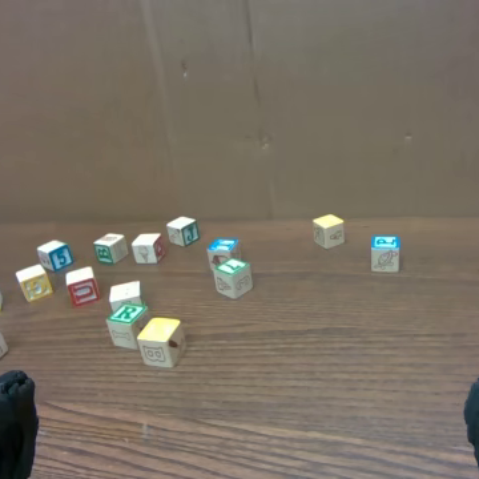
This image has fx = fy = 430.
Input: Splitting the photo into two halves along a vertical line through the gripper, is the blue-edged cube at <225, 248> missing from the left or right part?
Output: right
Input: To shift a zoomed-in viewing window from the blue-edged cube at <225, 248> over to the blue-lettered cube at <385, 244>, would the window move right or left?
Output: right
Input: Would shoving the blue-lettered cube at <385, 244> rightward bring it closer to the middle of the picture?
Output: no
